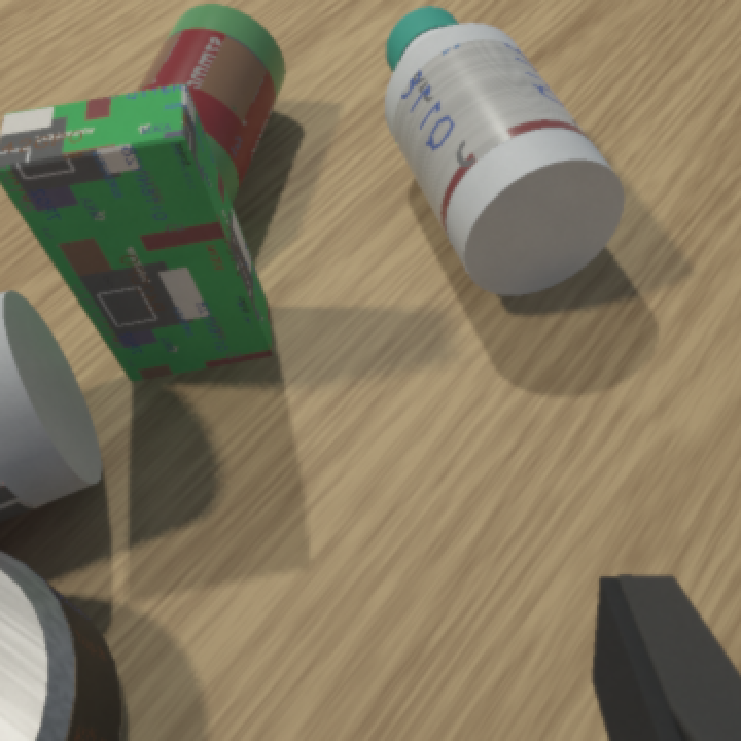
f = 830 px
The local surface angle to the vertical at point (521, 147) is 83°.
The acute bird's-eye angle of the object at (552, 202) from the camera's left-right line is 72°.
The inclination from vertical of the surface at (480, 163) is 55°.
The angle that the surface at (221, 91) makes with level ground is 43°.
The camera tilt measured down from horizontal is 54°.
